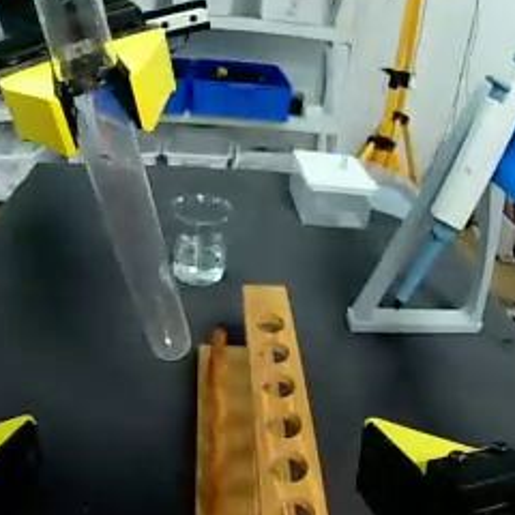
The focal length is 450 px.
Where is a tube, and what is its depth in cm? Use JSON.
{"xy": [76, 26], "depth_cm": 11.7}
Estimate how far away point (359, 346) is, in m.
0.43
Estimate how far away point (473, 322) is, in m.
0.45
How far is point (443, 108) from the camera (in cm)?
225.0
